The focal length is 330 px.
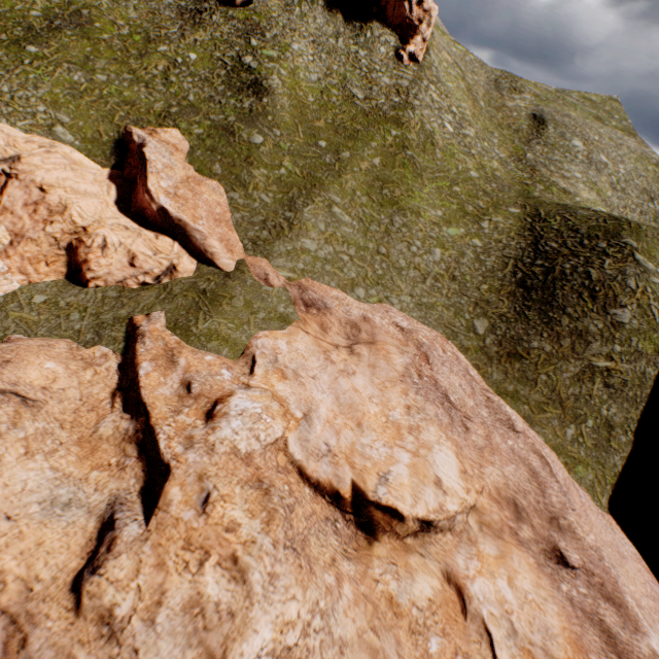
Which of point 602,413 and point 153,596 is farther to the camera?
point 602,413

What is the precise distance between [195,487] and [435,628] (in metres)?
12.1

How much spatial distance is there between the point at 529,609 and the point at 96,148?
144 feet

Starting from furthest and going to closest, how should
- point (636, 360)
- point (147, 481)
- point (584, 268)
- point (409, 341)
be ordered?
point (584, 268) → point (636, 360) → point (409, 341) → point (147, 481)

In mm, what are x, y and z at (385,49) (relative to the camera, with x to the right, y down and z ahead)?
(7286, -36297, 42781)

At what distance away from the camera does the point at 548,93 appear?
6175 centimetres

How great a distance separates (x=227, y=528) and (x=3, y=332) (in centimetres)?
1902

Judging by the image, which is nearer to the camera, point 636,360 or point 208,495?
point 208,495

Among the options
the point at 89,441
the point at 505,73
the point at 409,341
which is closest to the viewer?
the point at 89,441

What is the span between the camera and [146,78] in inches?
1334

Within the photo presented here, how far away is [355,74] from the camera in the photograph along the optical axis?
4003cm

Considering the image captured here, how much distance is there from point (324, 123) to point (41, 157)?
25353mm

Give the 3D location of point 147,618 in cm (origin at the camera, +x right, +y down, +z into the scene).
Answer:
(-580, 922, 1052)

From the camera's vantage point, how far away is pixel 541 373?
24891mm

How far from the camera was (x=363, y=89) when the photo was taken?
39.2m

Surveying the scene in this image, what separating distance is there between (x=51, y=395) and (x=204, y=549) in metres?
11.3

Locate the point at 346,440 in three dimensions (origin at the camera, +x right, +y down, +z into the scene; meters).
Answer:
(0.92, 5.97, 17.77)

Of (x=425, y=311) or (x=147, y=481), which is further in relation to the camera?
(x=425, y=311)

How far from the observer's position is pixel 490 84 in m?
56.4

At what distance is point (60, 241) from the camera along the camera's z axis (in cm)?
2195

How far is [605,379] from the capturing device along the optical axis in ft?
82.0

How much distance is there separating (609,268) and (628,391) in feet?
32.8

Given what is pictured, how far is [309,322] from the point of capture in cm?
2336
